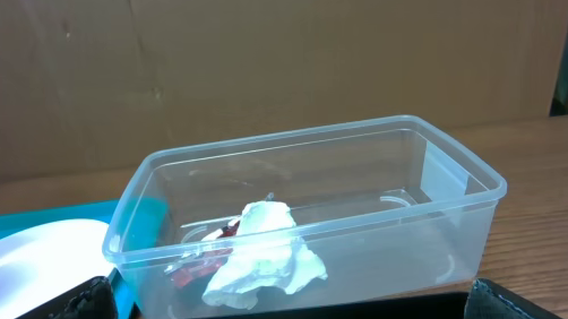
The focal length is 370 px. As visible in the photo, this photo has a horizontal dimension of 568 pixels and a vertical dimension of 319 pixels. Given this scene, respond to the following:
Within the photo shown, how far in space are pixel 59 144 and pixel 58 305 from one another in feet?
2.063

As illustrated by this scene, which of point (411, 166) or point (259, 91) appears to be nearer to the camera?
point (411, 166)

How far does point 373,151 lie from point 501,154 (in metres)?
0.231

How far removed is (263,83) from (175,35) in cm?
14.7

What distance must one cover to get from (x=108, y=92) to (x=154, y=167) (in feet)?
0.816

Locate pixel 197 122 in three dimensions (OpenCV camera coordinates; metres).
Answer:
(-0.142, -0.061, 0.608)

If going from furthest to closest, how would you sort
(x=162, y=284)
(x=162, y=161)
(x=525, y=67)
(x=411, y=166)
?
(x=525, y=67)
(x=411, y=166)
(x=162, y=161)
(x=162, y=284)

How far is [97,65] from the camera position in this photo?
0.558 meters

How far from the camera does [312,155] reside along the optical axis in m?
0.439

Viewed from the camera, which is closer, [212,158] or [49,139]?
[212,158]

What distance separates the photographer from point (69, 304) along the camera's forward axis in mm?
77

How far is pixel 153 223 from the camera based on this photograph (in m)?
0.371

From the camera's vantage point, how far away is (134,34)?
0.541 meters

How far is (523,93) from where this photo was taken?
618 mm

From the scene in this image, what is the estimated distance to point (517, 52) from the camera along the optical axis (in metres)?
0.588

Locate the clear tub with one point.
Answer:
(303, 187)

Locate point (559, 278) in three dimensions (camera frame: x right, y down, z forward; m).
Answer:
(0.243, 0.105, 0.317)

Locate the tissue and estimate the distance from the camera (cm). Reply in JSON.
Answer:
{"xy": [264, 256], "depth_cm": 27.9}

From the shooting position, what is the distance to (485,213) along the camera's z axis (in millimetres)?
287
